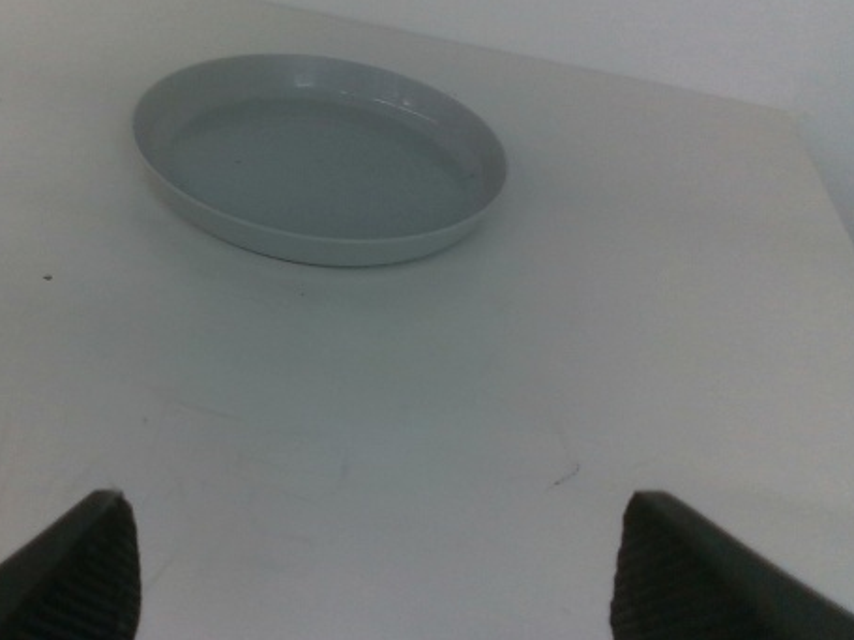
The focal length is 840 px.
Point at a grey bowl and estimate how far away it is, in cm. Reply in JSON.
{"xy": [315, 156], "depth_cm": 43.8}
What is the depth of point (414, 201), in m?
0.416
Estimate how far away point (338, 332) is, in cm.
33.5
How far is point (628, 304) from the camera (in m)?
0.375
